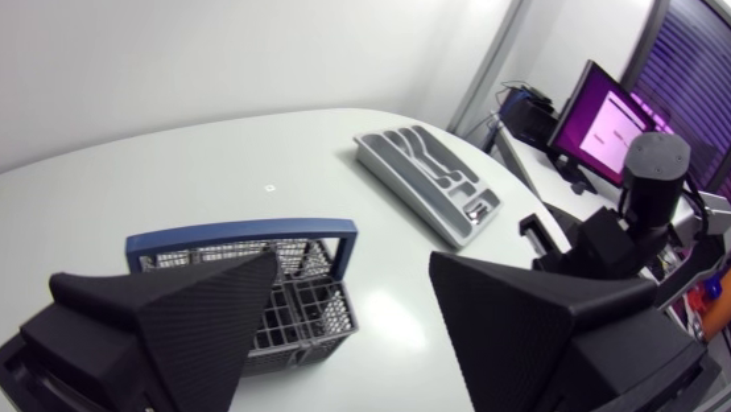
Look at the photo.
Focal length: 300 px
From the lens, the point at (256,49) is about 23.7 inches away.
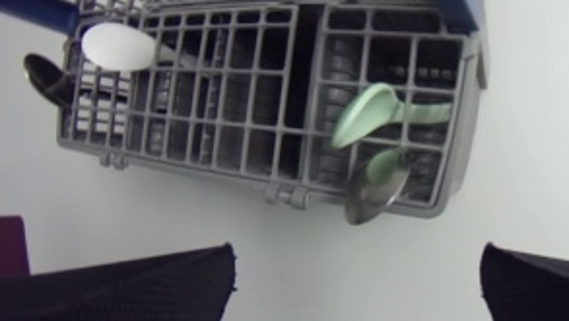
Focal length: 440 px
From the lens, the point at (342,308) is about 11.0 inches away.
